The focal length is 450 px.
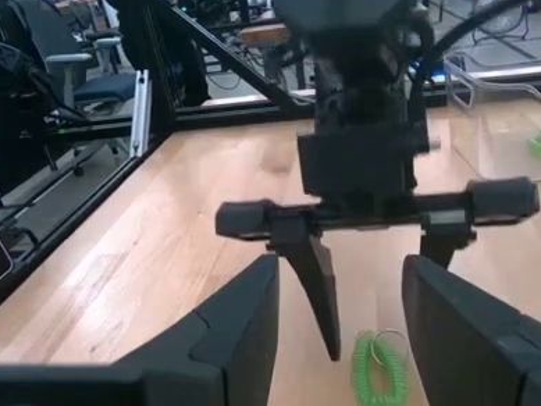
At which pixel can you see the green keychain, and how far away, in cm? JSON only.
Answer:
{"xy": [378, 369], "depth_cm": 27.7}

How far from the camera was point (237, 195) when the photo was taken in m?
0.537

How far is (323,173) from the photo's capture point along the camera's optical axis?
0.224 metres

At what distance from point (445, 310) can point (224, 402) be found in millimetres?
42

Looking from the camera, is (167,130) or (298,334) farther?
(167,130)

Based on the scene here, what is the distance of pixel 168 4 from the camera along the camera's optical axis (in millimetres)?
727

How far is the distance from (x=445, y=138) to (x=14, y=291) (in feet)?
1.732

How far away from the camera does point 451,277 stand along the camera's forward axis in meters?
0.088

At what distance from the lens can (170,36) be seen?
0.790 metres

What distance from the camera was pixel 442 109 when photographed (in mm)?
694

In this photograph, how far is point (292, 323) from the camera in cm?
32.7

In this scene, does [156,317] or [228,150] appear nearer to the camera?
[156,317]

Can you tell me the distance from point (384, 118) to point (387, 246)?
7.99 inches

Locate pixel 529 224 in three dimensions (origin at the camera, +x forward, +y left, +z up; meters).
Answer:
(0.387, -0.231, -0.019)

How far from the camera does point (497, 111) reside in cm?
64.5

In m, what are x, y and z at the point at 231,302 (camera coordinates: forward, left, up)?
(0.080, 0.007, -0.018)

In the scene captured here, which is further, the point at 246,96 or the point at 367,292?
the point at 246,96

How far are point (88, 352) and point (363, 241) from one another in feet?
0.792
